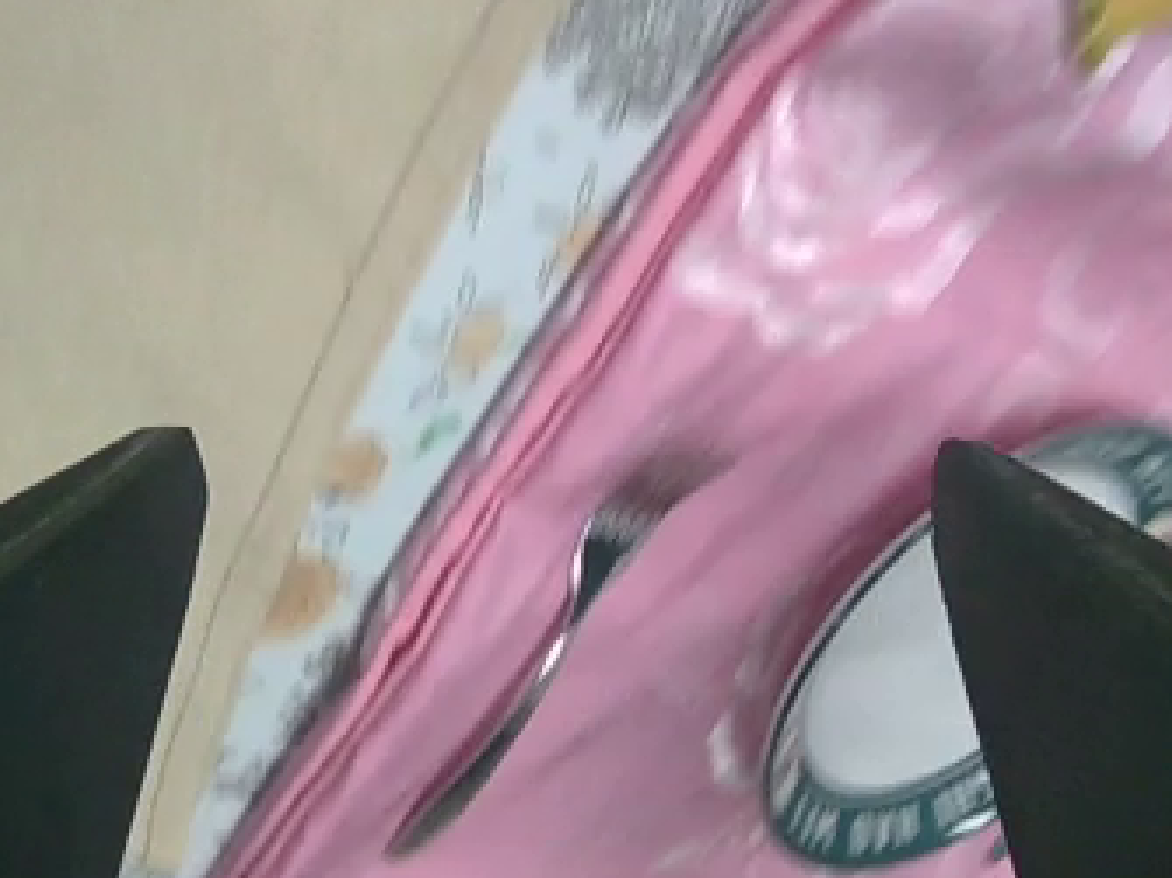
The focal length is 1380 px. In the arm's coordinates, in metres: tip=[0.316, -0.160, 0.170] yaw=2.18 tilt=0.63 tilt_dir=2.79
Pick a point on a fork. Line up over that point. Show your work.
Fork: pixel (638, 505)
Spot straight below the gripper: (169, 46)
Gap right in the picture ≈ 0.103 m
Gap up in the picture ≈ -0.148 m
Picture right, in the arm's axes = (cos(yaw), sin(yaw)) = (cos(2.18), sin(2.18)) = (-0.572, 0.820)
Picture up, in the arm's axes = (-sin(yaw), cos(yaw)) = (-0.820, -0.572)
Move = gap right × picture right + gap up × picture up = 0.103 × (-0.572, 0.820) + (-0.148) × (-0.820, -0.572) = (0.062, 0.169) m
Target = tip + move = (0.316, -0.160) + (0.062, 0.169) = (0.378, 0.009) m
Distance to move = √(0.062² + 0.169²) = 0.180 m
Already lined up (within 0.02 m)? 0.180 ≥ 0.02, so no
